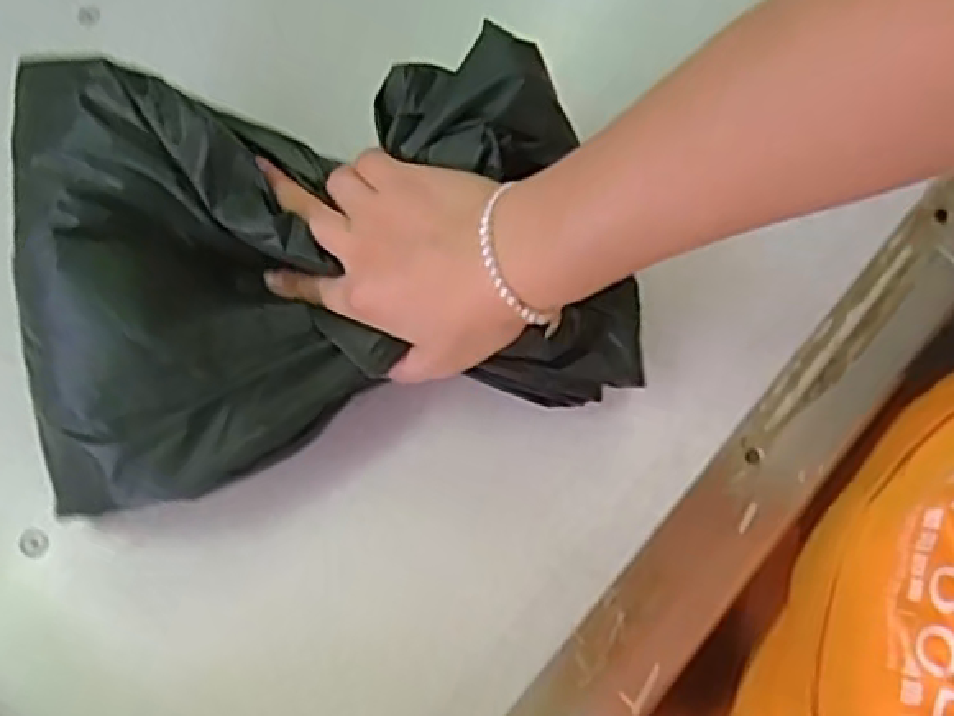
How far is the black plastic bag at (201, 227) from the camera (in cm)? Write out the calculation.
Opposite edges: (12, 283), (635, 283)
Real size ≈ 30.0 cm
Apparent size = 635 - 12 = 623 px
Focal length ≈ 940 px
Depth = focal length × real size / apparent size = 940 × 30.0 / 623 = 45.3 cm
